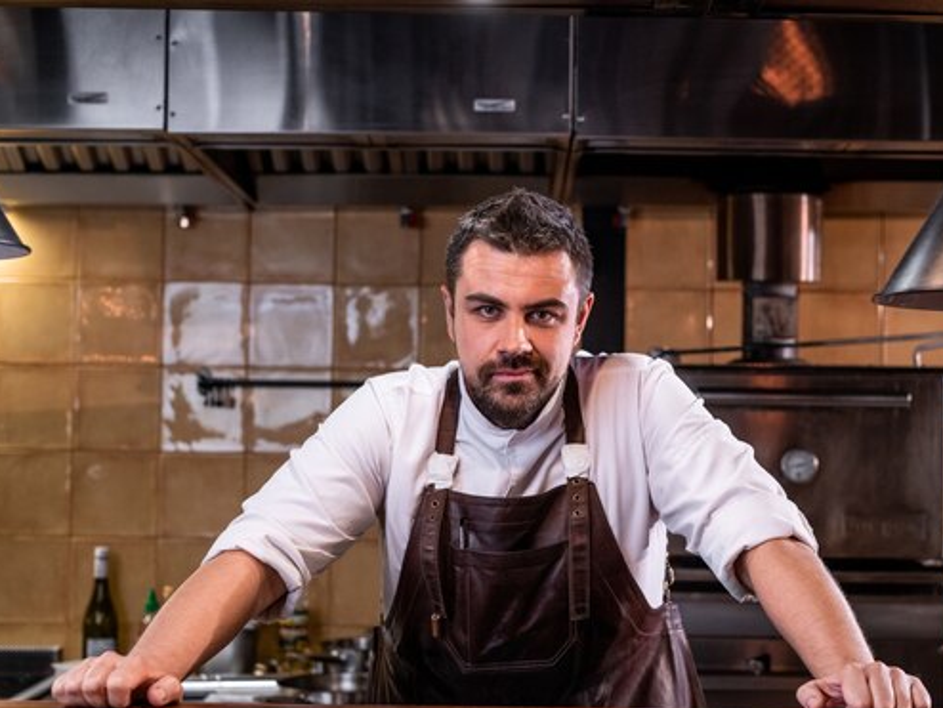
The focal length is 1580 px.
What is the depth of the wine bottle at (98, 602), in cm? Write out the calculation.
Edge pixels: (100, 545), (100, 655)
Physical span ~ 28.1 cm
Apparent span = 655 - 545 = 110 px
Depth = focal length * physical span / apparent span = 1580 * 28.1 / 110 = 403.6 cm
